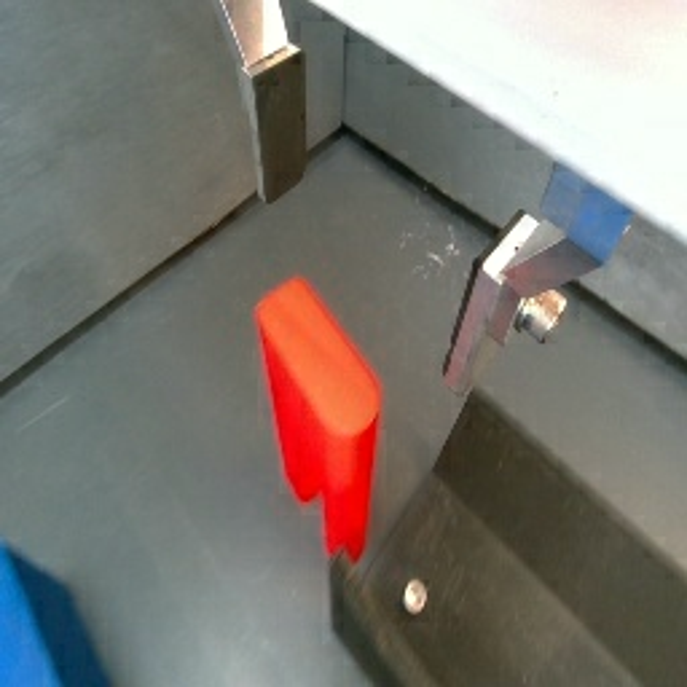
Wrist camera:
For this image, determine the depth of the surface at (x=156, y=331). 10.8 inches
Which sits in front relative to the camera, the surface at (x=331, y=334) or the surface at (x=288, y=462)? the surface at (x=331, y=334)
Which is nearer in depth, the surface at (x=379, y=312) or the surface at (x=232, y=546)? the surface at (x=232, y=546)
